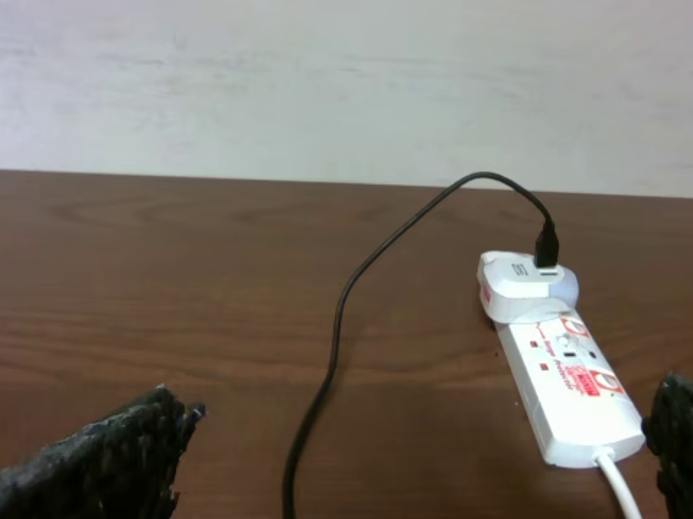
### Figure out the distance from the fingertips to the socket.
approximately 23.5 centimetres

